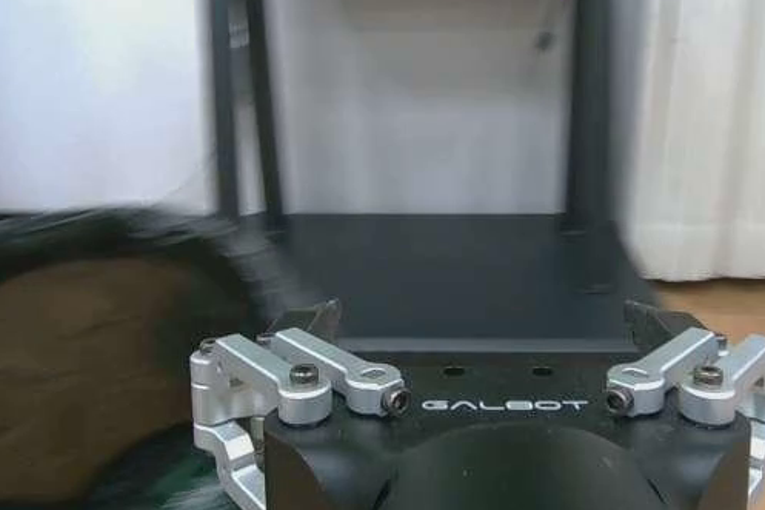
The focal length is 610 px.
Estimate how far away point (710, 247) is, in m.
1.01
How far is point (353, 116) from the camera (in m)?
1.13
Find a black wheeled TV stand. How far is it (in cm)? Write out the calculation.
Pixel: (528, 279)
Edge pixels: (213, 84), (610, 67)
Apparent span = √((610 - 213)² + (84 - 67)²) = 397 px
True span ≈ 54.4 cm
Distance = focal length · true span / apparent span = 610 · 54.4 / 397 = 83.6 cm
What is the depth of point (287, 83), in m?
1.12
